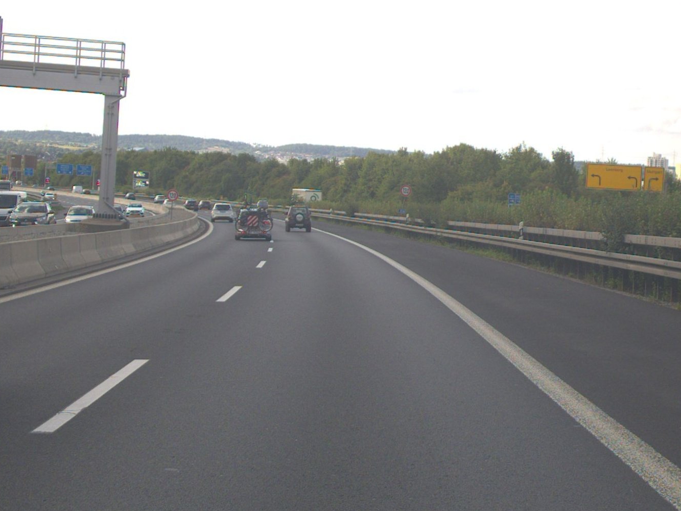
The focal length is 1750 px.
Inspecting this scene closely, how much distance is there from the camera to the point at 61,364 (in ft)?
57.6

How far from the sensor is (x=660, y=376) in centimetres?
1678

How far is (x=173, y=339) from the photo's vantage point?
68.6 feet

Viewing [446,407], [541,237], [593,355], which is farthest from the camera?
[541,237]

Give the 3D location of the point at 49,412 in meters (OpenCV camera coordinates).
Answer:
(-2.22, 1.19, 13.40)

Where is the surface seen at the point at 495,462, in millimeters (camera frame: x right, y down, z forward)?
(953, 1269, 10781)

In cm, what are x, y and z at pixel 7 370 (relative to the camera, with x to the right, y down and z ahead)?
(-318, 109, 1685)

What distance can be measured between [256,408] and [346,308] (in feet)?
45.5

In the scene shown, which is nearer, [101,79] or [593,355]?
[593,355]

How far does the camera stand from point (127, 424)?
41.7 feet

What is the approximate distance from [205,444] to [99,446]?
0.70 metres

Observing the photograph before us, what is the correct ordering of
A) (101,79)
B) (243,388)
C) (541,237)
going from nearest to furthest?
(243,388) → (541,237) → (101,79)

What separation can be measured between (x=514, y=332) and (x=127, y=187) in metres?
42.9

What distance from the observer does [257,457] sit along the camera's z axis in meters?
11.1

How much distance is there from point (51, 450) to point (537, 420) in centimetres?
380

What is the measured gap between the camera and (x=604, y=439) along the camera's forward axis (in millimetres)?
12040

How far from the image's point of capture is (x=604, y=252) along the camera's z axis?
4174 cm

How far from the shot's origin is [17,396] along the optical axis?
47.1 ft

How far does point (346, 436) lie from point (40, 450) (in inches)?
85.0

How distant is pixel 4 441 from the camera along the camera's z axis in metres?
11.7

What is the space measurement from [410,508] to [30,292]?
23384 millimetres

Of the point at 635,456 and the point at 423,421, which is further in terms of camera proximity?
the point at 423,421

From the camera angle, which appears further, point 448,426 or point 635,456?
point 448,426
